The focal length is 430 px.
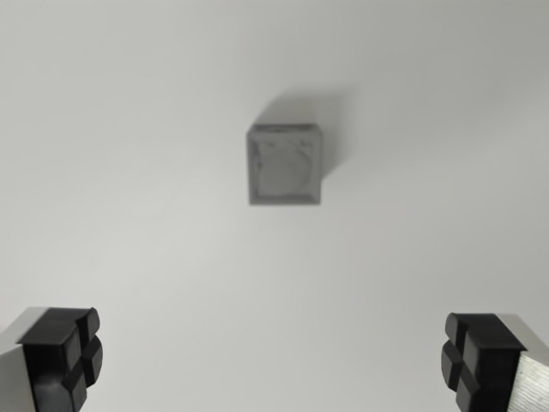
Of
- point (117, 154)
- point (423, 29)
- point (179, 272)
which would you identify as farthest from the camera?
point (179, 272)

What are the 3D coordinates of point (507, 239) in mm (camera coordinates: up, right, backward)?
(-27, 196, -380)

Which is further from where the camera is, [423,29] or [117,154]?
[117,154]

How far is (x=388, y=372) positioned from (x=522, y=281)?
14.9cm

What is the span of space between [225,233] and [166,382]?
166mm

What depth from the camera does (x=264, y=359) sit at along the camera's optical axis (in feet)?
1.369

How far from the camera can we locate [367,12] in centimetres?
33.2

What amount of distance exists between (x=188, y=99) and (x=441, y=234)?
9.57 inches

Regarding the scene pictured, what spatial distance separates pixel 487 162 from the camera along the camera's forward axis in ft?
1.186

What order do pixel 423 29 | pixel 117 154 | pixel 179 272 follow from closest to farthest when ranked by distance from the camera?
pixel 423 29
pixel 117 154
pixel 179 272

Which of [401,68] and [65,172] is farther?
[65,172]

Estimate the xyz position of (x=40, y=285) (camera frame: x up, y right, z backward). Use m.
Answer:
(-0.071, -0.220, -0.400)

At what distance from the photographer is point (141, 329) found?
0.411m

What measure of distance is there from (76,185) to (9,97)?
8.6cm

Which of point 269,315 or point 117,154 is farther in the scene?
point 269,315

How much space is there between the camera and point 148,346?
416 mm

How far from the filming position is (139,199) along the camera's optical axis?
0.376 meters

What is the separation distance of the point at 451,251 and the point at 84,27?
0.353m

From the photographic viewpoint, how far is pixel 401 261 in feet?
1.271

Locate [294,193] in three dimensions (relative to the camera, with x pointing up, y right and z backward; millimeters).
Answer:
(10, 10, -320)

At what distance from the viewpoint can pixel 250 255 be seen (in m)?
0.388

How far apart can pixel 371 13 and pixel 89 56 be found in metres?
0.221

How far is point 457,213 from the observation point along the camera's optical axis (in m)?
0.374
